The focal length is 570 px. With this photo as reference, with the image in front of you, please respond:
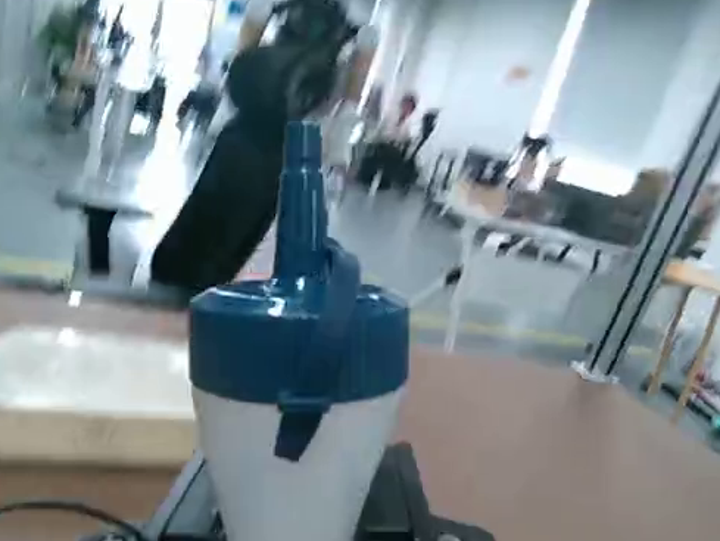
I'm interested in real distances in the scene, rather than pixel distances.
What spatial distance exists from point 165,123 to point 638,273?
5434 mm

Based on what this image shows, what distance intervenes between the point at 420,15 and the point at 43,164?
4.754m

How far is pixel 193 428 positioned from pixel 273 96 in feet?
2.580

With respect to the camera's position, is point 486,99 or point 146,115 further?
point 486,99

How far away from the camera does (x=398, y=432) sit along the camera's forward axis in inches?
25.16

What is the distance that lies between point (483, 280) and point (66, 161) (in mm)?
3702

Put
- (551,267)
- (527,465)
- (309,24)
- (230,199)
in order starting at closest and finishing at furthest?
1. (527,465)
2. (230,199)
3. (309,24)
4. (551,267)

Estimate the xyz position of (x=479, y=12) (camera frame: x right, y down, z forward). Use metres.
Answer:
(1.337, -2.896, 6.537)

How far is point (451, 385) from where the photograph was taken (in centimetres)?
79.3

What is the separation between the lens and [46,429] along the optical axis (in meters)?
0.418

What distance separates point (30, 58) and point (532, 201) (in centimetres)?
548.9

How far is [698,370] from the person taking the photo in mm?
2705

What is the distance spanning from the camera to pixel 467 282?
106.49 inches

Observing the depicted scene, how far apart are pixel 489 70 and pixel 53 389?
668.5 centimetres

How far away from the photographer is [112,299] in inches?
37.38

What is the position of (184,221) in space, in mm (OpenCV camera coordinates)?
(-430, -119, 1388)

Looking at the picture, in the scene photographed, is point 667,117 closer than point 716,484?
No

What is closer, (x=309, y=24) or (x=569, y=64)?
(x=309, y=24)

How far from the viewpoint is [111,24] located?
210.70 inches

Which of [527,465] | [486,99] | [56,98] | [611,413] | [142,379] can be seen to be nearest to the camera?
[142,379]

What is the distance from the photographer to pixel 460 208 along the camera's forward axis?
8.859ft

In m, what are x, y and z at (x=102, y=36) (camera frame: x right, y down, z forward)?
(-2.189, -1.988, 4.796)

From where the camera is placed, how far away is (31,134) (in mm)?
5084
